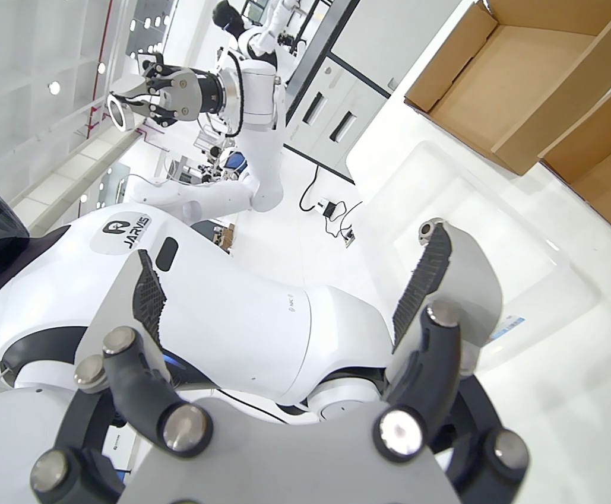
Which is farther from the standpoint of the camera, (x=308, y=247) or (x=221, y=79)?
(x=308, y=247)

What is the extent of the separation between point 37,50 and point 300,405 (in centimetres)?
594.7

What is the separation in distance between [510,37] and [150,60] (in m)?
0.624

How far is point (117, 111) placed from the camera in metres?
0.364

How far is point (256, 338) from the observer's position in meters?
0.447

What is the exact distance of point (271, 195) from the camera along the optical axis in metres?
0.685

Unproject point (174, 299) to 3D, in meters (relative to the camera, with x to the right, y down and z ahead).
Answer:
(-0.184, 0.065, 0.390)

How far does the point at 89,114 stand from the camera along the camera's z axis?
5.523 m

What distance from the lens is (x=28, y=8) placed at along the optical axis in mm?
3123

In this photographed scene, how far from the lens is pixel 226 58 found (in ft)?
1.372

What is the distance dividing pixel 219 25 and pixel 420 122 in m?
1.940

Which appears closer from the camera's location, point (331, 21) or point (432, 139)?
point (432, 139)

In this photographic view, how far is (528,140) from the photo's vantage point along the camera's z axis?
1.147 ft

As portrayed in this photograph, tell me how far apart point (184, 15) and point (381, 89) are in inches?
257.72

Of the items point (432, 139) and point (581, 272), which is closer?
point (581, 272)

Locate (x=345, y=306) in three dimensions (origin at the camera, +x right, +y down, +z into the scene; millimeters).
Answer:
(70, 104, 558)

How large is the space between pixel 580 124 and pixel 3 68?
571.4 centimetres

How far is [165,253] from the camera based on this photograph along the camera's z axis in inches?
16.30

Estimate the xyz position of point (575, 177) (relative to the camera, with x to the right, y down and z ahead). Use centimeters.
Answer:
(30.9, -8.5, 31.4)

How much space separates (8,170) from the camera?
407.9 centimetres

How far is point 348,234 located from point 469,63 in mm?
1431

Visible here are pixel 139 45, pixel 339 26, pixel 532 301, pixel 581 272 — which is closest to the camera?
pixel 581 272

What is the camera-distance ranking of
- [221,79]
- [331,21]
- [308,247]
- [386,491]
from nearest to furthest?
1. [386,491]
2. [221,79]
3. [331,21]
4. [308,247]
